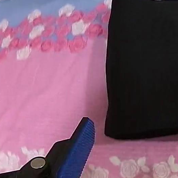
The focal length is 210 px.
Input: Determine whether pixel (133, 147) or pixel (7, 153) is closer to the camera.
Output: Pixel (133, 147) is in front.
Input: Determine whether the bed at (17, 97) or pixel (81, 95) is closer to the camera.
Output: Pixel (81, 95) is in front.
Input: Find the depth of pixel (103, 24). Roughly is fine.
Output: 38 centimeters.
